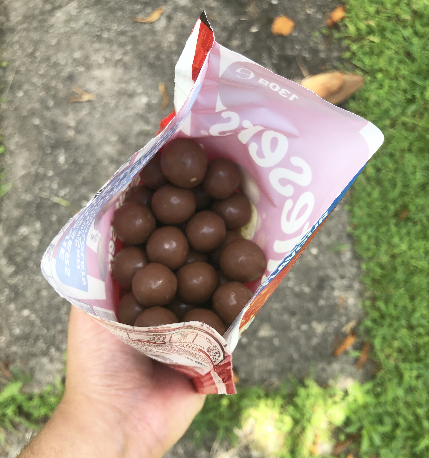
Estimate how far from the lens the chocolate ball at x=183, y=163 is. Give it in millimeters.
About 271 mm
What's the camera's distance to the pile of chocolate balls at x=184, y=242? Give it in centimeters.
About 28.3 cm
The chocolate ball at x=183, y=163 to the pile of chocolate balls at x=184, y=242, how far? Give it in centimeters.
About 3.7 cm
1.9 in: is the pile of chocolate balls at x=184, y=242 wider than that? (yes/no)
Yes
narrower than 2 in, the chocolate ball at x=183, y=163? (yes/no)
Yes
